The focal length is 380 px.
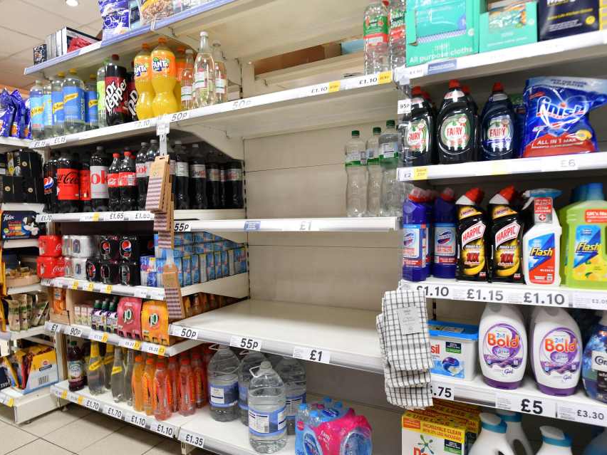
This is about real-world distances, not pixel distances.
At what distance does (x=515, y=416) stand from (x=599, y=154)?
3.20 ft

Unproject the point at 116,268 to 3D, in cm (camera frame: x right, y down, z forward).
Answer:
(-115, 25, 234)

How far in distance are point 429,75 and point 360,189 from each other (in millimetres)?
775

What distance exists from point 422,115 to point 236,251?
1.54 meters

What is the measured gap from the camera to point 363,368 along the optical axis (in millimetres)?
1538

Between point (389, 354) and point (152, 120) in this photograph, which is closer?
point (389, 354)

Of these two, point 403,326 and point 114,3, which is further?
point 114,3

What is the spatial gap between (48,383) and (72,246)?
1.08 meters

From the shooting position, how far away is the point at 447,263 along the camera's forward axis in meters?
1.44

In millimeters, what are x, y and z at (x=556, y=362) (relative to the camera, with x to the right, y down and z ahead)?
(841, 450, 1258)

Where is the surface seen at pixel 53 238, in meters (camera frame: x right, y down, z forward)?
(-1.73, 0.07, 2.64)

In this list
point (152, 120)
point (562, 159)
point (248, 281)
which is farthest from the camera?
point (248, 281)

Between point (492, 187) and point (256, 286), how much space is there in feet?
5.18

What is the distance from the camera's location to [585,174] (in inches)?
61.7

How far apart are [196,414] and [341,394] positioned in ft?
2.83

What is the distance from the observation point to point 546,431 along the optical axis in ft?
4.27

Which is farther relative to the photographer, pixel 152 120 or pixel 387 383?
pixel 152 120

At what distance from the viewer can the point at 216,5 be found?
1841 mm

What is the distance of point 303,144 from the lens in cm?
236

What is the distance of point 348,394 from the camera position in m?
2.27

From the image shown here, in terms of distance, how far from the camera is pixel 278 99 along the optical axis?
67.4 inches

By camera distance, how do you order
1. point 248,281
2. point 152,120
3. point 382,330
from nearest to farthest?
1. point 382,330
2. point 152,120
3. point 248,281

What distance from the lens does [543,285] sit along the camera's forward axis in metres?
1.26
